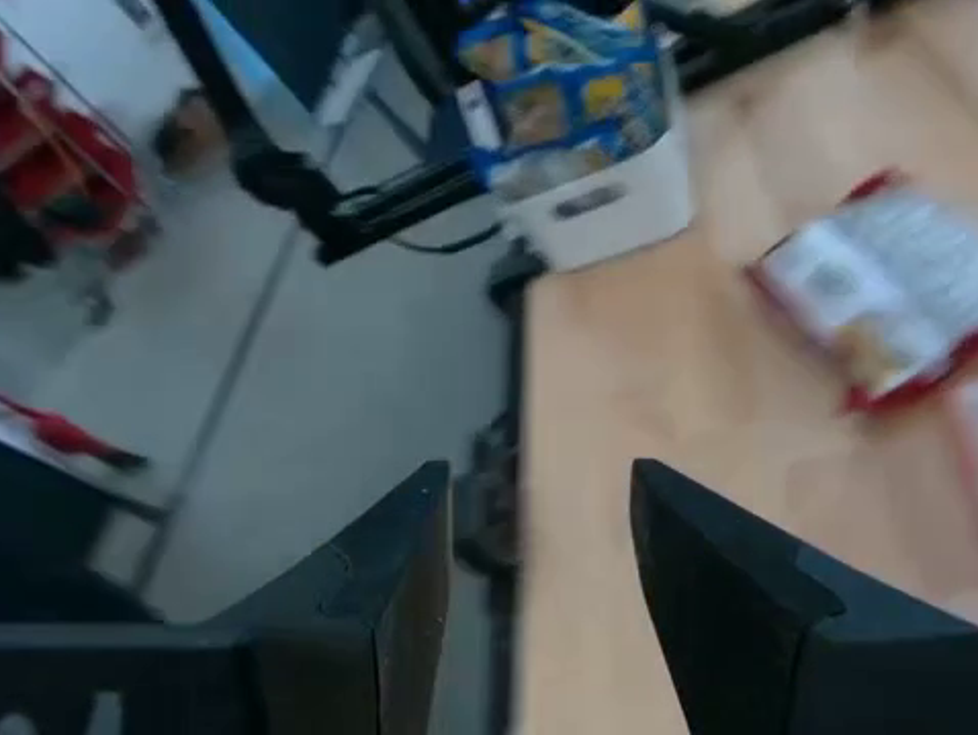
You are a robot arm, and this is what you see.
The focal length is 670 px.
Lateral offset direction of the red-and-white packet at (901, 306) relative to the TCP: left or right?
right
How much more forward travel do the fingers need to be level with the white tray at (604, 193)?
15.5 inches
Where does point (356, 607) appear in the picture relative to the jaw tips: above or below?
below
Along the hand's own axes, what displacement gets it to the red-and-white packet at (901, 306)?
right by 7.6 inches, then down by 1.1 inches, then forward by 8.7 inches
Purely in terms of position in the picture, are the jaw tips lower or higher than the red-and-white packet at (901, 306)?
lower
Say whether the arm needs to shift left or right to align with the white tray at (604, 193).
right
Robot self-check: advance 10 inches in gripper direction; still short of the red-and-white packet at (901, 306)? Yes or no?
no
